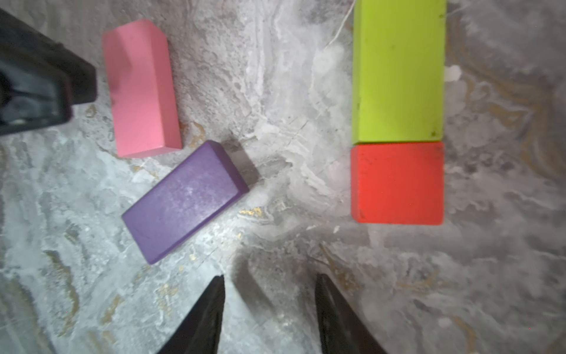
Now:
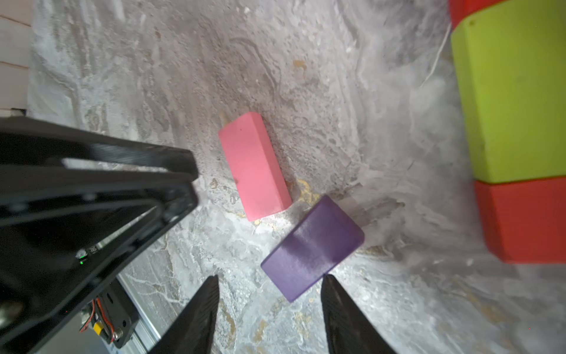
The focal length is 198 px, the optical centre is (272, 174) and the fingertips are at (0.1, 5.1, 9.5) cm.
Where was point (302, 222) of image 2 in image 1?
[181, 165]
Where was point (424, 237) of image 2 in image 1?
[303, 201]
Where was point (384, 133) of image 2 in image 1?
[287, 87]
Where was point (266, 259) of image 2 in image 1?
[131, 208]
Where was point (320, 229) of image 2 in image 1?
[199, 174]
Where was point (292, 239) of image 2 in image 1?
[166, 183]
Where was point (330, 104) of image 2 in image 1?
[243, 45]
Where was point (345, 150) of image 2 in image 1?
[248, 98]
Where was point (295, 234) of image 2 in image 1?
[171, 177]
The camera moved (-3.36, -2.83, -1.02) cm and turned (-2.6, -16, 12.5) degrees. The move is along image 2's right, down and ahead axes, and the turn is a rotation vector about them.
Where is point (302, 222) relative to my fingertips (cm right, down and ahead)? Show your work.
In image 1: (181, 165)
Lens distortion: small
Corrected for the turn = (181, 165) rotated by (2.6, 16, -12.5) degrees = (241, 170)
Shift in x = 241 - 302 = -61 px
Pixels from centre = 241 - 272 = -31 px
Depth = (focal length * move right - pixels from centre * move ahead) / shift = (198 * (-3.36) - (-31) * (-1.02)) / (-61) = (-665.28 - 31.62) / (-61) = -696.9 / (-61) = 11.4 cm
Right of the camera ≈ 1.7 cm
Down from the camera ≈ 2.6 cm
From the fingertips = (right, down, depth) - fingertips = (1.7, 2.6, 11.4) - (0.1, 5.1, 9.5) = (1.6, -2.5, 1.9) cm
Between the fingers? no
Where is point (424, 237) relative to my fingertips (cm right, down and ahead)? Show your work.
In image 1: (303, 201)
Lens distortion: small
Corrected for the turn = (303, 201) rotated by (2.6, 16, -12.5) degrees = (368, 180)
Shift in y = 180 - 237 = -57 px
Pixels from centre = 180 - 174 = 6 px
Depth = (focal length * move down - pixels from centre * move ahead) / shift = (198 * (-2.83) - 6 * (-1.02)) / (-57) = (-560.34 - (-6.12)) / (-57) = -554.22 / (-57) = 9.7 cm
Right of the camera ≈ 7.5 cm
Down from the camera ≈ 2.9 cm
From the fingertips = (right, down, depth) - fingertips = (7.5, 2.9, 9.7) - (0.1, 5.1, 9.5) = (7.4, -2.2, 0.2) cm
Between the fingers? no
